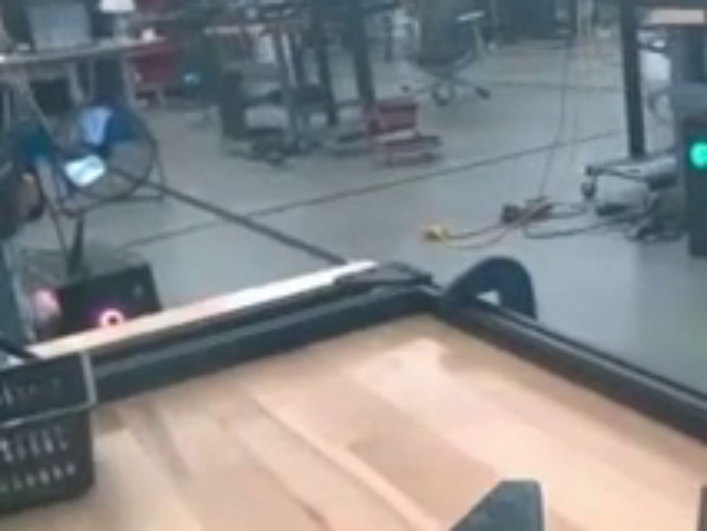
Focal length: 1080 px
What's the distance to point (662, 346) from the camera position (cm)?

292.9 centimeters.

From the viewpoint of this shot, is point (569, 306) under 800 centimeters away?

Yes.

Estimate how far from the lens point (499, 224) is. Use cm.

409.8 centimeters.

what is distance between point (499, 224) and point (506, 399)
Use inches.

137.5 inches.

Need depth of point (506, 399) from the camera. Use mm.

646 millimeters.

